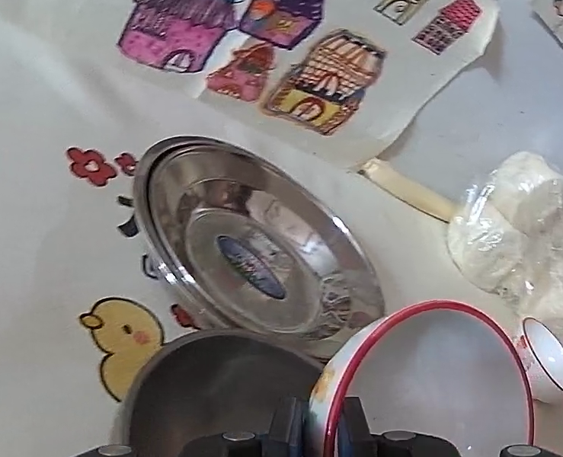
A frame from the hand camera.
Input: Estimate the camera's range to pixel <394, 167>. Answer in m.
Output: 0.588 m
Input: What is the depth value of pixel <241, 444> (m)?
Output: 0.099 m
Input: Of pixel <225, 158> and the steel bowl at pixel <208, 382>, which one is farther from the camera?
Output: pixel <225, 158>
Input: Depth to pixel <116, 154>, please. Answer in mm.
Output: 345 mm
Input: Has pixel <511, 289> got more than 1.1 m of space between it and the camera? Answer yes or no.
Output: no
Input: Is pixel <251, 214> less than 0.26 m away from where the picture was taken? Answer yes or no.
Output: no
